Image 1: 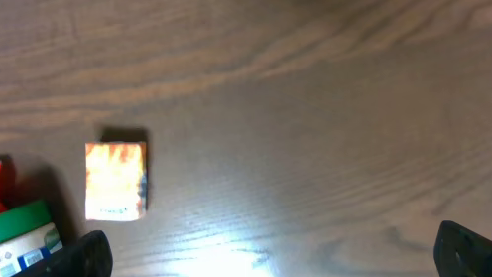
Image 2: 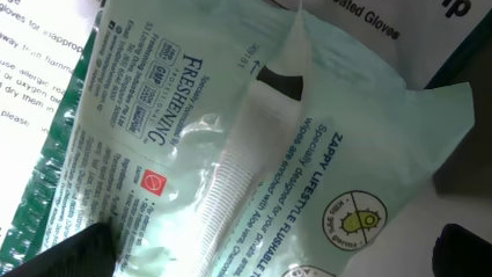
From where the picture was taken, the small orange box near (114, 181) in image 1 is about 0.309 m away.
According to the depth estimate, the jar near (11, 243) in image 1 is 0.287 m from the camera.
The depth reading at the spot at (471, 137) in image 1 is 0.313 m.
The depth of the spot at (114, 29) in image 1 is 0.333 m.
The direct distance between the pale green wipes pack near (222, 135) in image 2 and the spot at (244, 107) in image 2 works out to 0.007 m.
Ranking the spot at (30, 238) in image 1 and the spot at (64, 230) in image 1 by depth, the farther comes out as the spot at (64, 230) in image 1.
